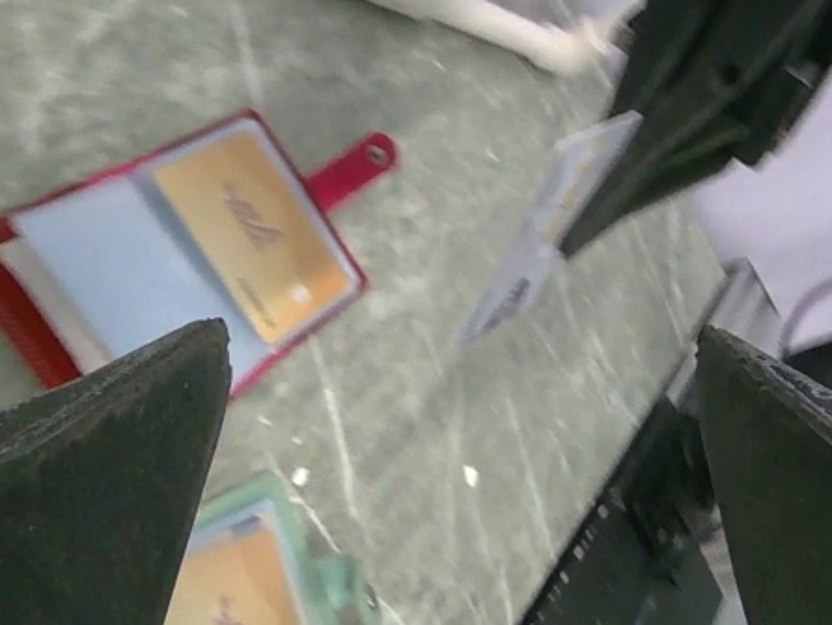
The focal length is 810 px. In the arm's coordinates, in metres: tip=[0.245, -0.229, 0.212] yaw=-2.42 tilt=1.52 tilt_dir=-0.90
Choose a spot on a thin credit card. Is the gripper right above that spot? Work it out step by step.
Thin credit card: pixel (234, 193)
Where the gripper would land: (35, 535)
Offset right in the image ≈ 0.028 m
Offset up in the image ≈ 0.147 m
Image right, in the arm's axes = (cos(yaw), sin(yaw)) = (cos(-2.42), sin(-2.42)) = (-0.751, -0.661)
Image up, in the arm's axes = (-sin(yaw), cos(yaw)) = (0.661, -0.751)
Move = offset right × image right + offset up × image up = 0.028 × (-0.751, -0.661) + 0.147 × (0.661, -0.751) = (0.076, -0.129) m
Goal = tip + move = (0.245, -0.229) + (0.076, -0.129) = (0.321, -0.358) m
Length of the move = √(0.076² + (-0.129)²) = 0.150 m
Lined up (within 0.02 m)? 0.150 ≥ 0.02, so no
